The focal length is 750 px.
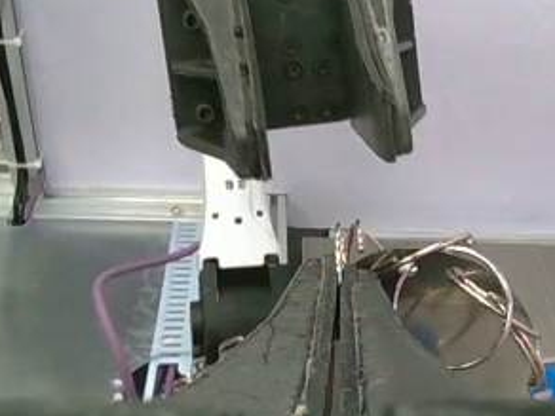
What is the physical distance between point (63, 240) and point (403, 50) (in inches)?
26.03

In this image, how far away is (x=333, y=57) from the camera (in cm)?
24.0

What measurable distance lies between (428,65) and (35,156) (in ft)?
1.472

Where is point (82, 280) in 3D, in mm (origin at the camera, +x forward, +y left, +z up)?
(777, 195, -73)

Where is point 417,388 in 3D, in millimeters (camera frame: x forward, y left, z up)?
(85, -16, -21)

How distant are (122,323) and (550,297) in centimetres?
44.1

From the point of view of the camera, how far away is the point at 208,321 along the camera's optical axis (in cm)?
54.3

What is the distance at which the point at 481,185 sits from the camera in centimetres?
89.4

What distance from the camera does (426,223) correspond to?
0.928 meters

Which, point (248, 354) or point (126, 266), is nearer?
point (248, 354)

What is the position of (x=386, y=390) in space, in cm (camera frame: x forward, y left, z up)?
(8.5, -1.3, -2.1)

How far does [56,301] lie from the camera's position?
0.750m

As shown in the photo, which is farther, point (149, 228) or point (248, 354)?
point (149, 228)

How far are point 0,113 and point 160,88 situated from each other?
0.559ft

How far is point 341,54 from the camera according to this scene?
0.239 metres

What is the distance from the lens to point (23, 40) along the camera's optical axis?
0.785 meters

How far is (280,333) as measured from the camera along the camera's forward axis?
0.107 m

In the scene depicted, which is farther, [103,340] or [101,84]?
[101,84]

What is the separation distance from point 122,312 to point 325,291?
2.065ft

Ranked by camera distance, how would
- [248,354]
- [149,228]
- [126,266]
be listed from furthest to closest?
1. [149,228]
2. [126,266]
3. [248,354]

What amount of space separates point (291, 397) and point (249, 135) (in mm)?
102

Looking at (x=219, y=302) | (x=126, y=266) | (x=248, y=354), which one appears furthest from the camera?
(x=126, y=266)

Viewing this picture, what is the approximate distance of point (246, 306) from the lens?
0.548 meters
